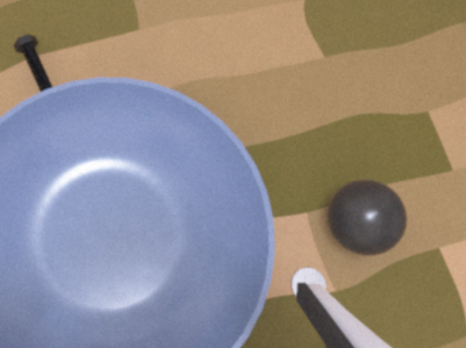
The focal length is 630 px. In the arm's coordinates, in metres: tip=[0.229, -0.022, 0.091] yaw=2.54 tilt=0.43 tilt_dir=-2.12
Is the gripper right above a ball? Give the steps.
Ball: at (366, 217)
Where the gripper would land: (136, 307)
Error right in the image ≈ 0.115 m
Error up in the image ≈ 0.041 m
Image right, in the arm's axes = (cos(yaw), sin(yaw)) = (cos(2.54), sin(2.54)) = (-0.824, 0.566)
Image up, in the arm's axes = (-sin(yaw), cos(yaw)) = (-0.566, -0.824)
Move = error right × image right + error up × image up = 0.115 × (-0.824, 0.566) + 0.041 × (-0.566, -0.824) = (-0.118, 0.031) m
Target = tip + move = (0.229, -0.022) + (-0.118, 0.031) = (0.111, 0.009) m
Length of the move = √((-0.118)² + 0.031²) = 0.122 m
Lined up (within 0.02 m)? 0.122 ≥ 0.02, so no
